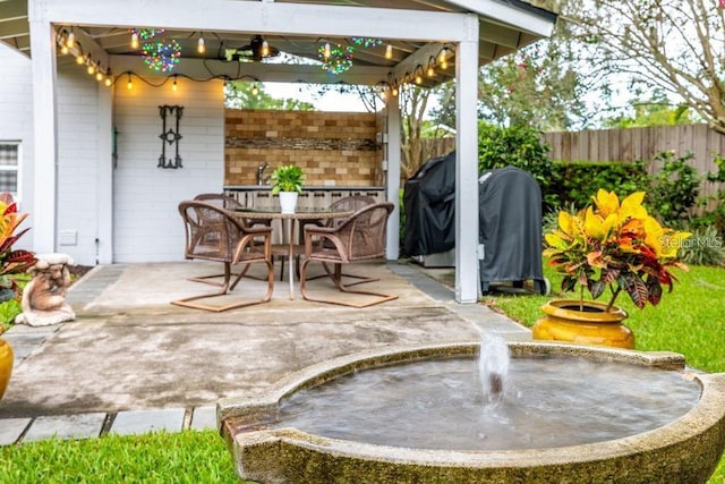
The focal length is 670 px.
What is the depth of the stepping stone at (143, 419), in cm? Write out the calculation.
Edges: (112, 424), (184, 419)
True size: about 30.8 cm
Size in pixels = sqrt((184 - 112)^2 + (424 - 419)^2) = 72 px
Distance = focal length * true size / size in pixels = 670 * 30.8 / 72 = 286.6 cm
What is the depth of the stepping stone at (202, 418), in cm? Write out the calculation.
Edges: (191, 420), (216, 420)
True size: about 11.0 cm
Size in pixels = 216 - 191 = 25 px
Distance = focal length * true size / size in pixels = 670 * 11.0 / 25 = 294.8 cm
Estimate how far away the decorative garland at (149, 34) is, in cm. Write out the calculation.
Edges: (131, 33), (163, 33)
True size: about 29.7 cm
Size in pixels = 163 - 131 = 32 px
Distance = focal length * true size / size in pixels = 670 * 29.7 / 32 = 621.8 cm
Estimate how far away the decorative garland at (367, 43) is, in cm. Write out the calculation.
Edges: (351, 41), (383, 42)
True size: about 31.4 cm
Size in pixels = sqrt((383 - 351)^2 + (42 - 41)^2) = 32 px
Distance = focal length * true size / size in pixels = 670 * 31.4 / 32 = 657.4 cm
